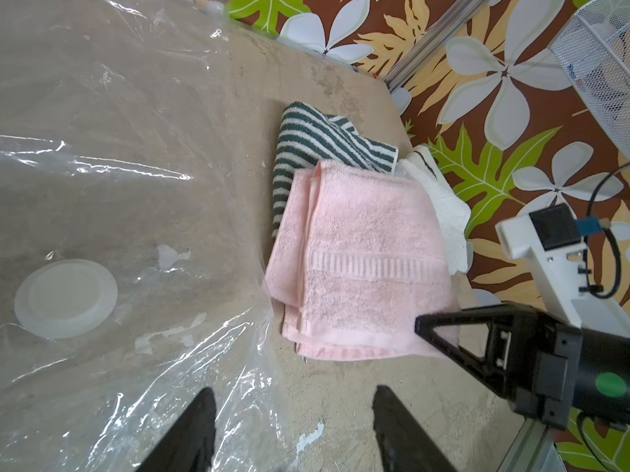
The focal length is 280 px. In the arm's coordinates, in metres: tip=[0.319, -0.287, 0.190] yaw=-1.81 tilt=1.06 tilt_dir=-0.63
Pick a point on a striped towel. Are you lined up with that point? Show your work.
Striped towel: pixel (317, 136)
Going straight down, the gripper lands at: (176, 399)
Gap right in the image ≈ 0.112 m
Gap up in the image ≈ 0.288 m
Image right, in the arm's axes = (cos(yaw), sin(yaw)) = (cos(-1.81), sin(-1.81)) = (-0.237, -0.972)
Image up, in the arm's axes = (-sin(yaw), cos(yaw)) = (0.972, -0.237)
Move = gap right × image right + gap up × image up = 0.112 × (-0.237, -0.972) + 0.288 × (0.972, -0.237) = (0.253, -0.177) m
New position = tip + move = (0.319, -0.287) + (0.253, -0.177) = (0.572, -0.464) m
Distance to move = √(0.253² + (-0.177)²) = 0.309 m
Lined up (within 0.02 m)? 0.309 ≥ 0.02, so no
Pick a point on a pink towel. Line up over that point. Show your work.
Pink towel: pixel (356, 272)
Going straight down, the gripper lands at: (176, 399)
Gap right in the image ≈ 0.135 m
Gap up in the image ≈ 0.104 m
Image right, in the arm's axes = (cos(yaw), sin(yaw)) = (cos(-1.81), sin(-1.81)) = (-0.237, -0.972)
Image up, in the arm's axes = (-sin(yaw), cos(yaw)) = (0.972, -0.237)
Move = gap right × image right + gap up × image up = 0.135 × (-0.237, -0.972) + 0.104 × (0.972, -0.237) = (0.069, -0.156) m
New position = tip + move = (0.319, -0.287) + (0.069, -0.156) = (0.388, -0.443) m
Distance to move = √(0.069² + (-0.156)²) = 0.171 m
Lined up to begin with (within 0.02 m)? 0.171 ≥ 0.02, so no
